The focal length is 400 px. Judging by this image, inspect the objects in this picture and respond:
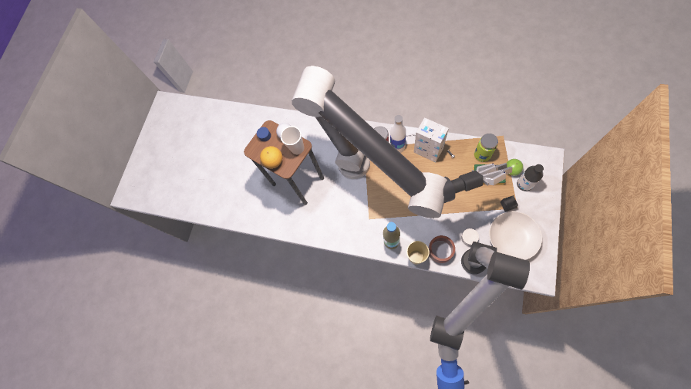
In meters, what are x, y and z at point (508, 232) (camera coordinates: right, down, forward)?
(0.604, 0.141, 1.479)

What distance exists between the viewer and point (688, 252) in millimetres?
2033

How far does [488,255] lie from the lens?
42.48 inches

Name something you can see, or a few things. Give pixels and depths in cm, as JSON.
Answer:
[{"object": "bottle", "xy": [530, 177], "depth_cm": 142.3}, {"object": "cup", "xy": [292, 137], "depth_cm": 131.7}]

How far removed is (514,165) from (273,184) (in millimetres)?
940

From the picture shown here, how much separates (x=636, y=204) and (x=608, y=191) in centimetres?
18.9

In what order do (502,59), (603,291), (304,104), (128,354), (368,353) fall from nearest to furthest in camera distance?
(304,104) → (603,291) → (368,353) → (128,354) → (502,59)

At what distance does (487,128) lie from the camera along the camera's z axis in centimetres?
237.7

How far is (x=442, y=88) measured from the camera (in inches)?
98.35

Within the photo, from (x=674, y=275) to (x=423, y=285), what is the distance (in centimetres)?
124.6

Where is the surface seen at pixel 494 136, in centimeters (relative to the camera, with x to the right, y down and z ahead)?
(55.1, -21.2, 147.5)

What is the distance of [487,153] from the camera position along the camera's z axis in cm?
150.5

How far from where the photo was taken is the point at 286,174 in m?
1.316

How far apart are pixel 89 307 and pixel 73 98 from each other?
1.396 meters

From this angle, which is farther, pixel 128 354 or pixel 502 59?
pixel 502 59

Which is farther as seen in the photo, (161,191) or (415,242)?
(161,191)

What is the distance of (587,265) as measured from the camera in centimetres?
139.7

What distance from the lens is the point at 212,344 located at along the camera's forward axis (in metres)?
2.149
